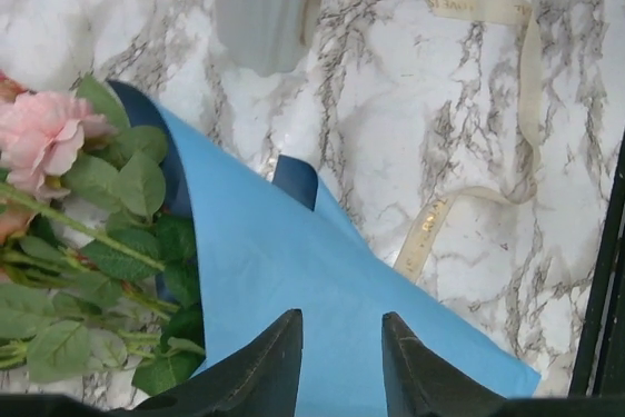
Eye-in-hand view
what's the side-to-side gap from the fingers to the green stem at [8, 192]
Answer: Approximately 21.5 cm left.
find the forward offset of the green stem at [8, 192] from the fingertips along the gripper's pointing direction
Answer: Around 12.9 cm forward.
